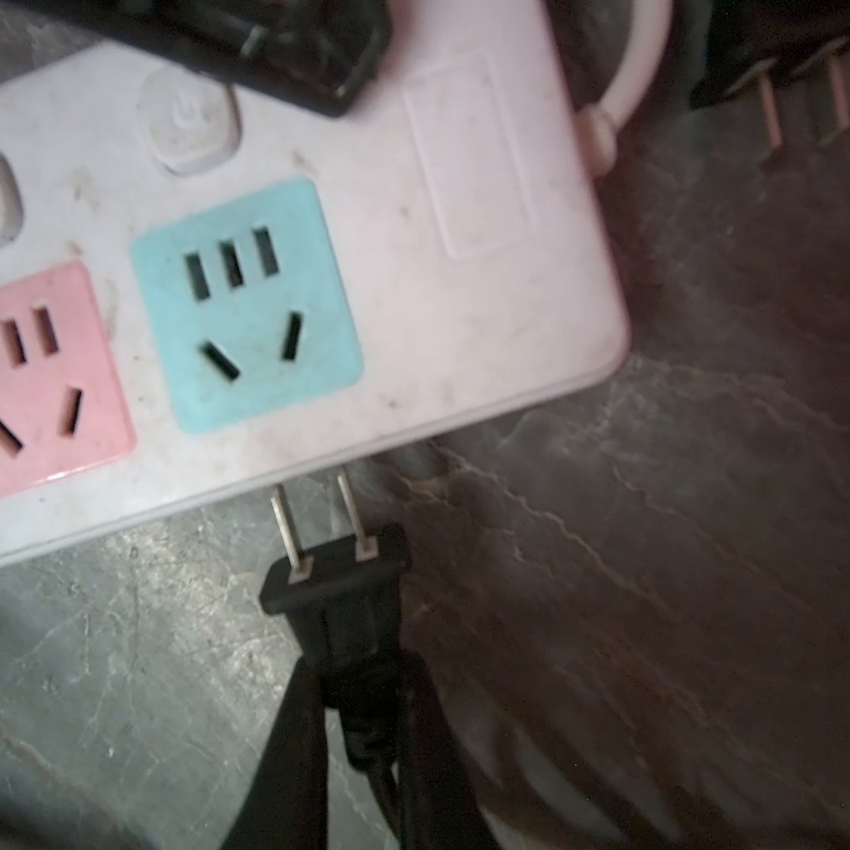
Prompt: Could you tell me whether the blue socket located at x=246, y=300 would fit into a gap 0.88 in wide?
(a) Yes
(b) No
Response: b

Prompt: How far is it from the loose plug located at x=778, y=37 over to the black two-prong plug located at x=333, y=581?
(a) 5 in
(b) 9 in
Response: a

